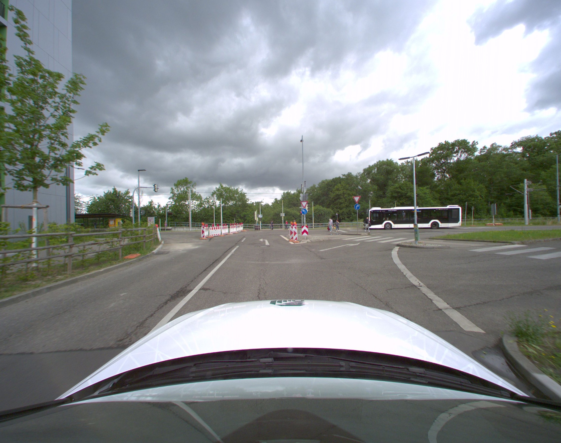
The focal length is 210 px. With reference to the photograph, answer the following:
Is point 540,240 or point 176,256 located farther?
point 540,240

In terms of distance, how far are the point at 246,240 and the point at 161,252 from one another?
23.8ft

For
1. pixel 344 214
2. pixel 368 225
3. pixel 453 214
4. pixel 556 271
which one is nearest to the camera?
pixel 556 271

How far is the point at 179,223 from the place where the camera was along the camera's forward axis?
1997 inches

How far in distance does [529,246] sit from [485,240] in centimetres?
210

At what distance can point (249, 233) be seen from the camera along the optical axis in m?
27.0

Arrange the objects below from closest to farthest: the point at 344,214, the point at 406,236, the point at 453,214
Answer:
1. the point at 406,236
2. the point at 453,214
3. the point at 344,214

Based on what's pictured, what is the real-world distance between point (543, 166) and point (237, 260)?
329ft

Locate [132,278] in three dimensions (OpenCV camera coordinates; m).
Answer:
(-4.20, 1.58, 5.81)

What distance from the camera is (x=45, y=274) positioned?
217 inches

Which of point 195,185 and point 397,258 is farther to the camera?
point 195,185

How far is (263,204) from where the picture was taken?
57195 millimetres

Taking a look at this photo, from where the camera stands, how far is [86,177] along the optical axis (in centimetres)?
650

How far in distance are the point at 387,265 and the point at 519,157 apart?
90.2 m

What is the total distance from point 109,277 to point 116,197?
58.3 metres

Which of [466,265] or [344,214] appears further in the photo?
[344,214]

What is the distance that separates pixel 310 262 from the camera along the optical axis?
7933 mm

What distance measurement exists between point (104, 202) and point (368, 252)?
62.8 metres

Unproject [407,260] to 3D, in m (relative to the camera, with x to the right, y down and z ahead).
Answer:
(4.78, 1.55, 8.18)

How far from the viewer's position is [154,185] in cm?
2702

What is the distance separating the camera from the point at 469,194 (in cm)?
5068

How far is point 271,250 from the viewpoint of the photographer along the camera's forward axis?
11563 mm

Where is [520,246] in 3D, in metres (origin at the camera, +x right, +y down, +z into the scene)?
(12.97, 1.41, 11.53)
